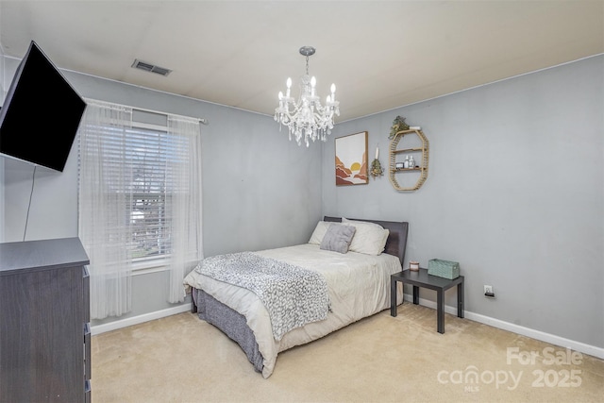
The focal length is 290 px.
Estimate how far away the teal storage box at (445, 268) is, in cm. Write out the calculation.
Edge pixels: (427, 266), (459, 272)
Real size ≈ 35.3 cm
Size in the image = √((459 − 427)² + (272 − 266)²) = 33 px
Depth = focal length × real size / size in the image = 290 × 35.3 / 33 = 310.2 cm
